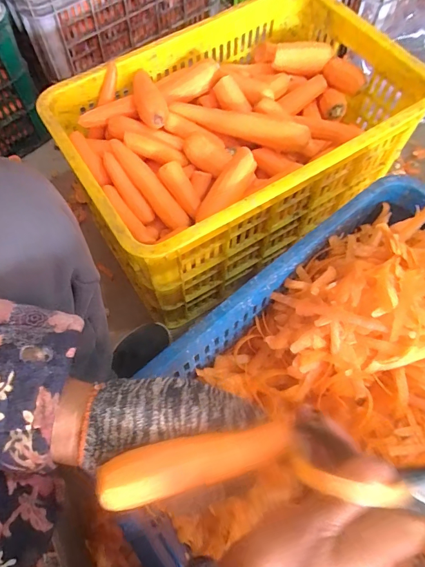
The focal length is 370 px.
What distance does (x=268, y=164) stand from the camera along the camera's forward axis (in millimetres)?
588

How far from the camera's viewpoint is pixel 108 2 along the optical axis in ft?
2.692

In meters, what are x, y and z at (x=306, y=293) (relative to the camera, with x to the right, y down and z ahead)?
(0.111, 0.012, 0.452)

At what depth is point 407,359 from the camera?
1.354ft

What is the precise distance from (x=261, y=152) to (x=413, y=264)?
0.276 m

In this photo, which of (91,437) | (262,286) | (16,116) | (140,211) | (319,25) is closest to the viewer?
(91,437)

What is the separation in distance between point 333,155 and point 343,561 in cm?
45.4

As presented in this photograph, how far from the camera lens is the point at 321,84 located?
2.155 ft

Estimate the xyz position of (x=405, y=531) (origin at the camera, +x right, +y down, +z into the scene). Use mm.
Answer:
(106, 137, 204)

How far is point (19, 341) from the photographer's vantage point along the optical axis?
25.1 centimetres

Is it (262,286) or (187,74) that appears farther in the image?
(187,74)

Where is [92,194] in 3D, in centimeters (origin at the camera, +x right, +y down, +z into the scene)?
(-15.7, -11.5, 48.1)

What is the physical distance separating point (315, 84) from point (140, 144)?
32.1 centimetres

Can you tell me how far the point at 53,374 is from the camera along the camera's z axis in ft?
0.796

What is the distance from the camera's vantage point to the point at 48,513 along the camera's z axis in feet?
1.007

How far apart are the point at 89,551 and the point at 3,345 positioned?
45.9 centimetres

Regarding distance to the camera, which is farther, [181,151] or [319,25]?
[319,25]

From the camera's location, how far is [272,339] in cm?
47.0

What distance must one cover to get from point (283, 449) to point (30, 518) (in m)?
0.225

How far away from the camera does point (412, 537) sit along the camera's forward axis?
205 mm

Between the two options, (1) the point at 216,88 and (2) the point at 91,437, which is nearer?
(2) the point at 91,437

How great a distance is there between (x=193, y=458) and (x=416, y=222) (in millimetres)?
376

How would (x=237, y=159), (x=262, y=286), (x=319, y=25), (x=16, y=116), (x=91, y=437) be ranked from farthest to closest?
1. (x=16, y=116)
2. (x=319, y=25)
3. (x=237, y=159)
4. (x=262, y=286)
5. (x=91, y=437)
